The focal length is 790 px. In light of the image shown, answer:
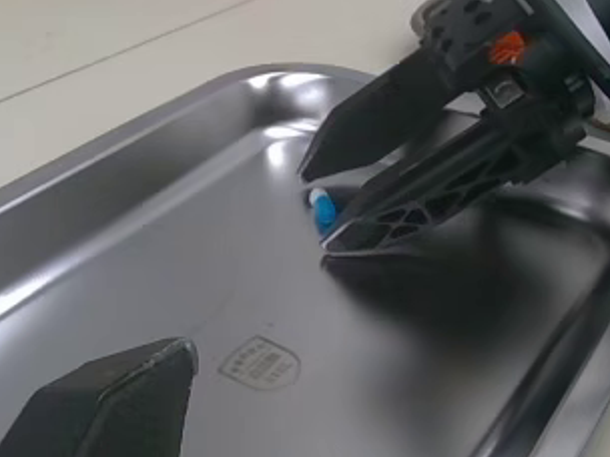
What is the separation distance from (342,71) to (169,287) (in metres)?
0.139

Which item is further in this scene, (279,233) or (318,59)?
(318,59)

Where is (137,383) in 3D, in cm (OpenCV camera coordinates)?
(-1.7, 1.6, 8.3)

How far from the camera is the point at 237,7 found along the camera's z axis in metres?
0.513

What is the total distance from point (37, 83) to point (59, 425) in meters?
0.382

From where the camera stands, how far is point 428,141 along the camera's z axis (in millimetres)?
295

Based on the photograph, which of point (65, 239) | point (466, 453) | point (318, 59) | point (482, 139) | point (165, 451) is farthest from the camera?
point (318, 59)

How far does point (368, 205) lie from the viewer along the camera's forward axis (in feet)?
0.915

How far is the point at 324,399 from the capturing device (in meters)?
0.226

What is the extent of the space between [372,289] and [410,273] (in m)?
0.016

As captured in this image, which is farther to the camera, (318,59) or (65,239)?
(318,59)

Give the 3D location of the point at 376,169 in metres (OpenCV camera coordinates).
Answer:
(0.029, -0.023, 0.316)

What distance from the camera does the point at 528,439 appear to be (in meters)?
0.207

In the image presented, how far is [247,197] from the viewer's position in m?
0.320

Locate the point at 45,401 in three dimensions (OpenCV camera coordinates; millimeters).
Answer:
(-25, 17, 78)

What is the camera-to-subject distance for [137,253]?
0.292 metres

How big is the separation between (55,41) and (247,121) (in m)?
0.174

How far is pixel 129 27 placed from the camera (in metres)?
0.487

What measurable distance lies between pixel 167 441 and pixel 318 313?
0.552 ft

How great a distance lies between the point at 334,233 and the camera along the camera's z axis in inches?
11.34

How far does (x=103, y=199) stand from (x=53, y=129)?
100mm

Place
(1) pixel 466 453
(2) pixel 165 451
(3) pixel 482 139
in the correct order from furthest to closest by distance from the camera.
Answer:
(3) pixel 482 139 > (1) pixel 466 453 > (2) pixel 165 451

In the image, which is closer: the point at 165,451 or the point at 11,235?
the point at 165,451
